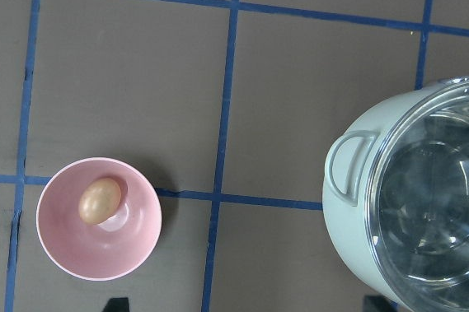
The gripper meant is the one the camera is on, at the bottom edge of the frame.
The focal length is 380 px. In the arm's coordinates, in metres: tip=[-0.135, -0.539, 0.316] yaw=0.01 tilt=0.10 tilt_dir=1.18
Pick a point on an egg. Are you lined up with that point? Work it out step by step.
Egg: at (99, 201)
Where the gripper would land: (214, 212)
Error right in the image ≈ -0.133 m
Error up in the image ≈ 0.018 m
Image right, in the arm's axes = (cos(yaw), sin(yaw)) = (cos(0.01), sin(0.01)) = (1.000, 0.010)
Image up, in the arm's axes = (-sin(yaw), cos(yaw)) = (-0.010, 1.000)
Move = error right × image right + error up × image up = -0.133 × (1.000, 0.010) + 0.018 × (-0.010, 1.000) = (-0.133, 0.017) m
New position = tip + move = (-0.135, -0.539) + (-0.133, 0.017) = (-0.268, -0.522) m
Distance to move = √((-0.133)² + 0.017²) = 0.134 m
Lined up (within 0.02 m)? 0.134 ≥ 0.02, so no
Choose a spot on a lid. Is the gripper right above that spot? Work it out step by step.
Lid: at (421, 182)
Where the gripper would land: (214, 212)
Error right in the image ≈ 0.243 m
Error up in the image ≈ 0.037 m
Image right, in the arm's axes = (cos(yaw), sin(yaw)) = (cos(0.01), sin(0.01)) = (1.000, 0.010)
Image up, in the arm's axes = (-sin(yaw), cos(yaw)) = (-0.010, 1.000)
Move = error right × image right + error up × image up = 0.243 × (1.000, 0.010) + 0.037 × (-0.010, 1.000) = (0.243, 0.039) m
New position = tip + move = (-0.135, -0.539) + (0.243, 0.039) = (0.108, -0.500) m
Distance to move = √(0.243² + 0.039²) = 0.246 m
Lined up (within 0.02 m)? 0.246 ≥ 0.02, so no
